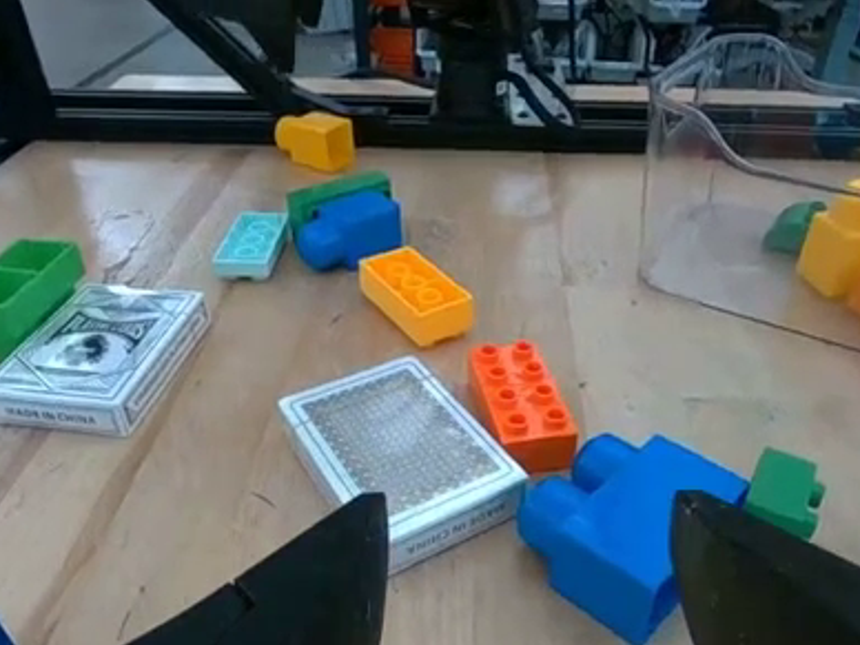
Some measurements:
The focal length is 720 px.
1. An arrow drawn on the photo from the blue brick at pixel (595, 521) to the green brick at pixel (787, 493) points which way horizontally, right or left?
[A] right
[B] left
[A] right
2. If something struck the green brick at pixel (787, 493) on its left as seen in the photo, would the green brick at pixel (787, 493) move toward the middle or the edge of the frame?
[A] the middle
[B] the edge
[B] the edge
